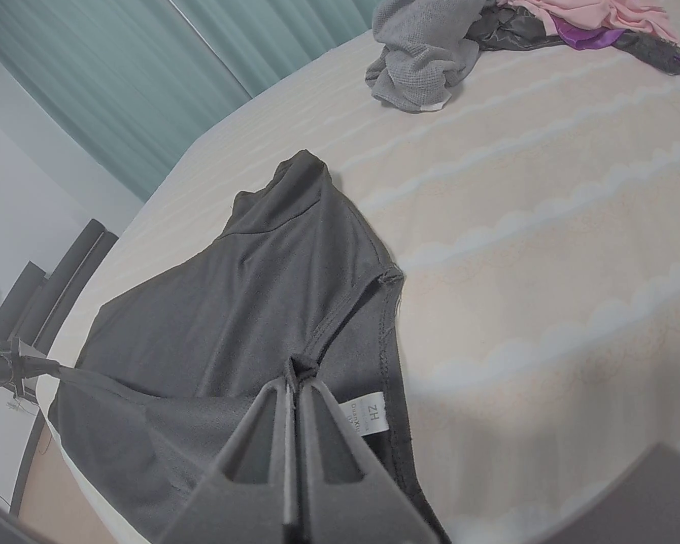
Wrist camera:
> Please tell me whether the spot at pixel 82,124 or the spot at pixel 505,99 is farther from the camera. Use a full sentence.
Between the spot at pixel 82,124 and the spot at pixel 505,99, the one lying at greater depth is the spot at pixel 82,124.
> Find the depth of the spot at pixel 158,77. Report lengths in m. Use a full sentence.
The picture puts the spot at pixel 158,77 at a depth of 1.166 meters.
> Let me know the depth of the spot at pixel 322,106. Report lengths in m. Use a full sentence.
In camera coordinates, the spot at pixel 322,106 has a depth of 0.452 meters.
> is the camera less than 0.098 meters away from the spot at pixel 345,273
no
> Find the depth of the spot at pixel 380,143. Report lengths in m. Use a full sentence.
The range from the camera to the spot at pixel 380,143 is 0.278 meters.
> Between the spot at pixel 158,77 and the spot at pixel 380,143, how far is it in m? Use a full sentence.
As the crow flies, the spot at pixel 380,143 to the spot at pixel 158,77 is 1.864 meters.
> So how far away from us is the spot at pixel 173,193 in this picture in m? Use a full sentence.
The picture puts the spot at pixel 173,193 at a depth of 0.685 meters.
> How far off is the spot at pixel 173,193 from the spot at pixel 82,124 in m? Use a full sentence.
The estimated distance from the spot at pixel 173,193 to the spot at pixel 82,124 is 1.993 meters.
